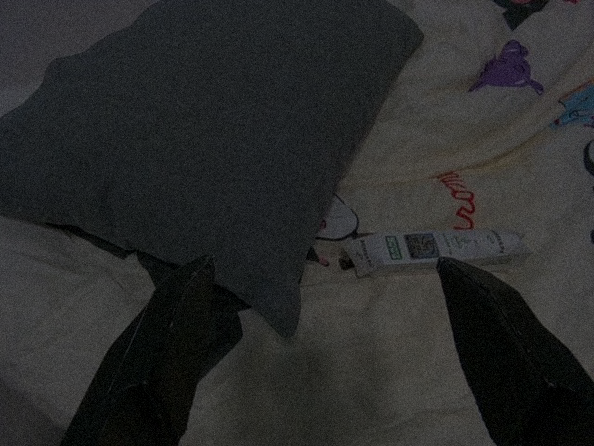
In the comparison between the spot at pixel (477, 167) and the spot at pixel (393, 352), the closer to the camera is the spot at pixel (393, 352).
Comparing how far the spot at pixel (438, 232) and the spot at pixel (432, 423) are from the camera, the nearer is the spot at pixel (432, 423).
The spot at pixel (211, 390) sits 26.8 cm from the camera.
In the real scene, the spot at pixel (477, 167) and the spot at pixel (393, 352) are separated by 23.6 cm, point to point.
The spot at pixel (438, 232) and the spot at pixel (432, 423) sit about 14.4 cm from each other.
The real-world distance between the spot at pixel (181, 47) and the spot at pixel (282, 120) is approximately 11.1 cm.
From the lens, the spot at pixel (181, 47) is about 29.8 cm away.
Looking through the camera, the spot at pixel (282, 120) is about 26.0 cm away.
